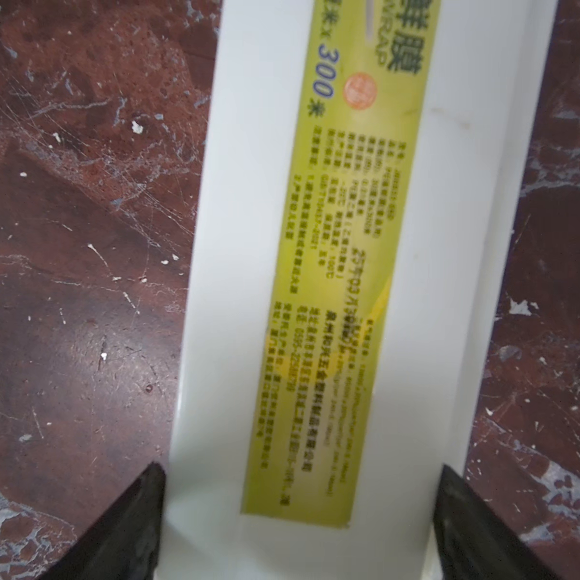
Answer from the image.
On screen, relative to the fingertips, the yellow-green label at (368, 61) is higher.
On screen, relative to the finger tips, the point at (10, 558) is lower.
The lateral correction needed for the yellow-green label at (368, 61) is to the right.
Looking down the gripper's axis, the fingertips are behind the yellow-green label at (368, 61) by 3.1 centimeters.
